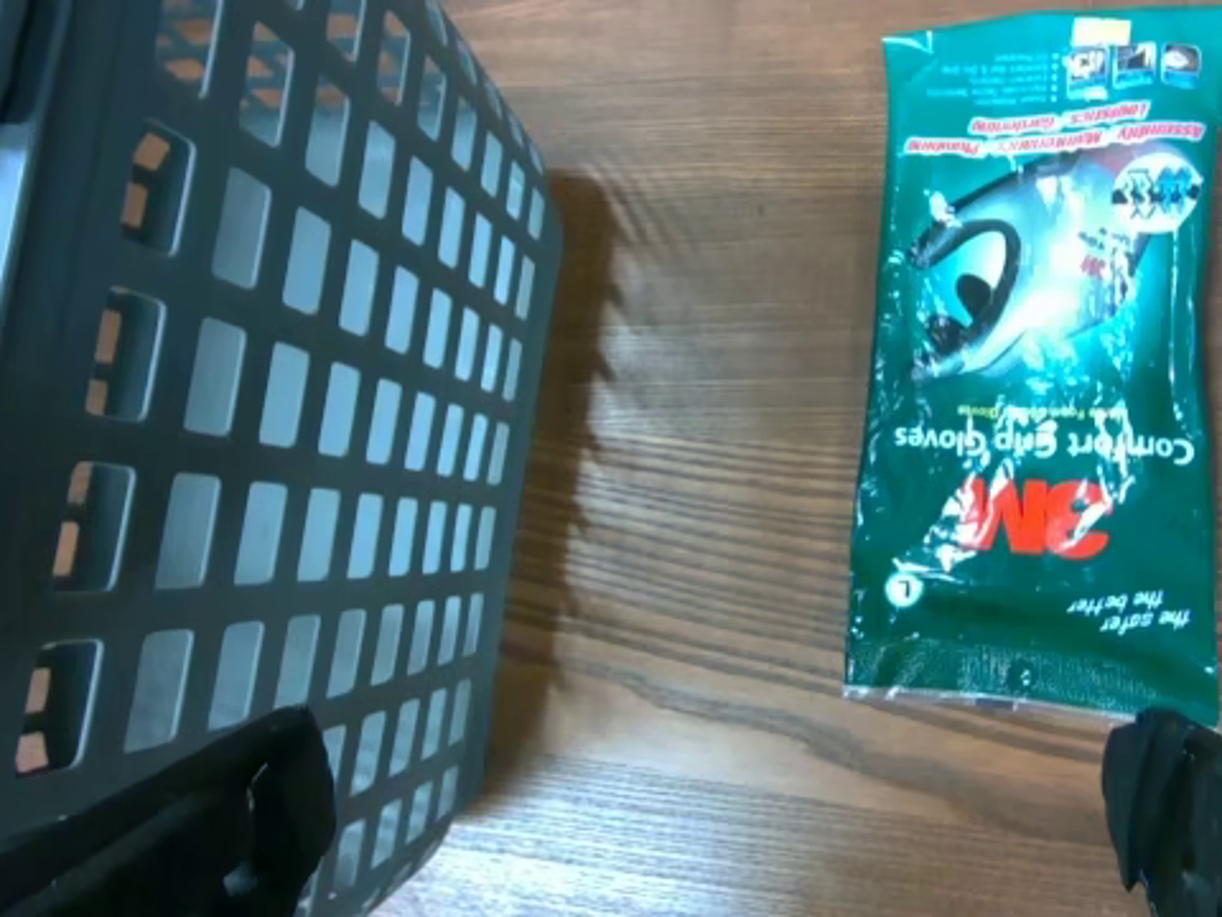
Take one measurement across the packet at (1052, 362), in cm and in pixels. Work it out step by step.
Real size ≈ 12.8 cm
Endpoints: (873, 360), (1199, 365)
Size in pixels = √((1199 - 873)² + (365 - 360)²) = 326 px
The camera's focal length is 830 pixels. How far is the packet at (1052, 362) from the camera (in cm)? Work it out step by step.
Distance from the camera = focal length · real size / size in pixels = 830 · 12.8 / 326 = 32.6 cm
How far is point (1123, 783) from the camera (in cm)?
9.8
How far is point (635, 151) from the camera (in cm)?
41.6
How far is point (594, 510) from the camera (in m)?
0.397
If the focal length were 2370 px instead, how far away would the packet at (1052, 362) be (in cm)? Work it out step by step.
Distance from the camera = focal length · real size / size in pixels = 2370 · 12.8 / 326 = 93.1 cm
